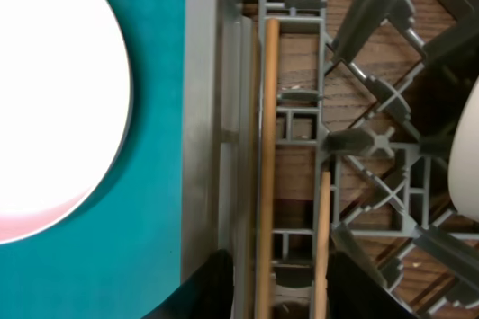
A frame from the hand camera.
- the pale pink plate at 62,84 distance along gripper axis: 11.4 centimeters
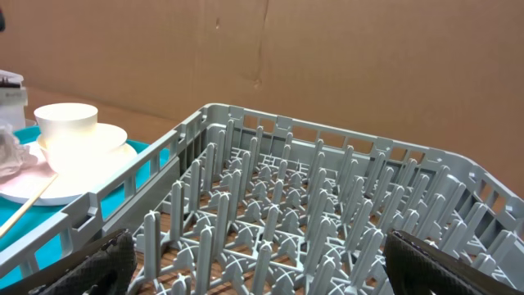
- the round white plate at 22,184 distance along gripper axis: 21.3 centimeters
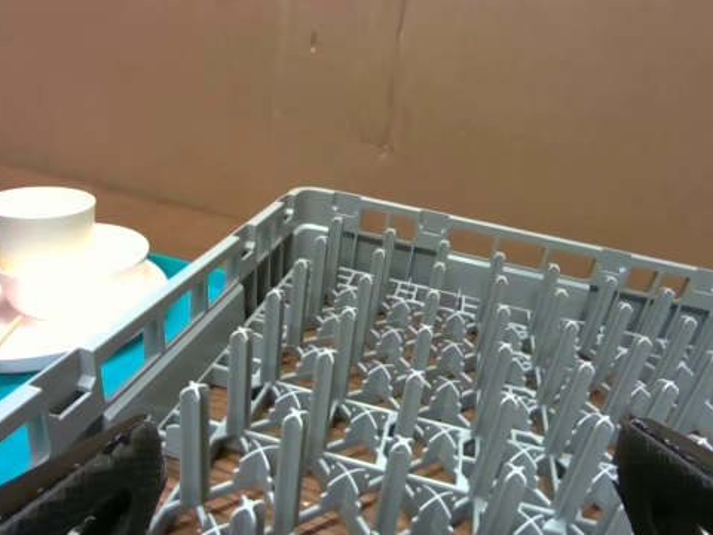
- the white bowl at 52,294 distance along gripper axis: 25.0 centimeters
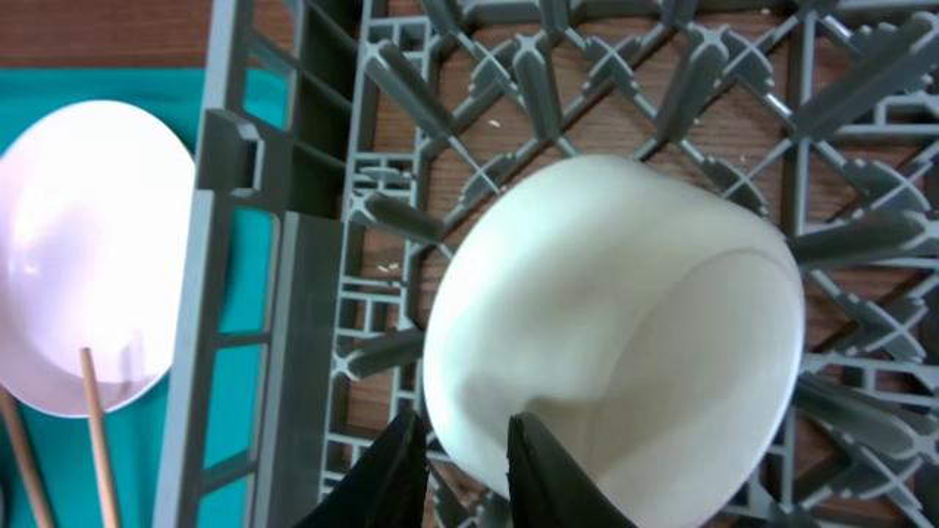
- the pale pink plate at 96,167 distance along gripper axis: 22.4 centimeters
